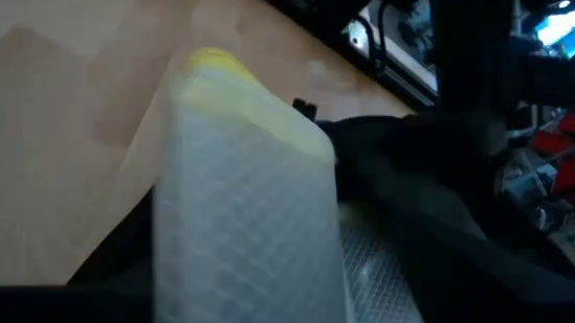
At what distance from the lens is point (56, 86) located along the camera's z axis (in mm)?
198

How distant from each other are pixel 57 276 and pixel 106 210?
0.039 metres

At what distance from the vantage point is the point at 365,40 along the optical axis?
46.7cm

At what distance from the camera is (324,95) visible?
1.271 feet

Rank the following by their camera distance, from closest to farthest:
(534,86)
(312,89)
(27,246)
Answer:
(27,246) < (534,86) < (312,89)

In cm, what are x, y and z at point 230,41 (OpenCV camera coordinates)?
(-5.4, -11.6, 32.6)

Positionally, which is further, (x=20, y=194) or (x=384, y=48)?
(x=384, y=48)

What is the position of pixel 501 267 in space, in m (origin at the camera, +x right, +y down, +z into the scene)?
(0.042, 0.021, 0.067)

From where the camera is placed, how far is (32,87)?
189mm

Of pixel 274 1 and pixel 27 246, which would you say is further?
pixel 274 1

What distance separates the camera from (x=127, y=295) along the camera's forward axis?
41mm

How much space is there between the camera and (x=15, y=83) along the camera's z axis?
18.4 centimetres

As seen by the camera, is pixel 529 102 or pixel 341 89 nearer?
pixel 529 102

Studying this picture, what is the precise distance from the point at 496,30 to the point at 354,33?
247 mm

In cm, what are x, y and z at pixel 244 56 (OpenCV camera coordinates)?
(-4.1, -10.1, 32.7)

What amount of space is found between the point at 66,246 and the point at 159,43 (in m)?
0.171

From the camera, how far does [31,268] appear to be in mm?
150

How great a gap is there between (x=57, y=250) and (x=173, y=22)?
20.7cm

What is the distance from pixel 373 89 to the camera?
48.0cm

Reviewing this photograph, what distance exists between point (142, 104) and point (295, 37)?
0.239 metres

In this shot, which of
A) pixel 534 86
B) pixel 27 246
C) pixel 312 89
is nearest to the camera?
pixel 27 246

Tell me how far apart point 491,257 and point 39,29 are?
261 mm

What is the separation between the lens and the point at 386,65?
0.496 metres
